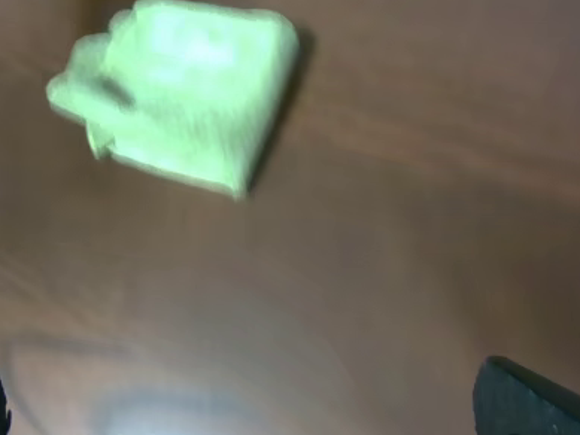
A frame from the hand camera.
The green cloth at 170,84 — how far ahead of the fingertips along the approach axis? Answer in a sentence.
The approach-axis offset between the TCP and the green cloth at 170,84 is 28.4cm.
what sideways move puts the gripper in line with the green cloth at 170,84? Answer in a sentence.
The lateral shift required before the jaws line up with the green cloth at 170,84 is 4.3cm to the left.
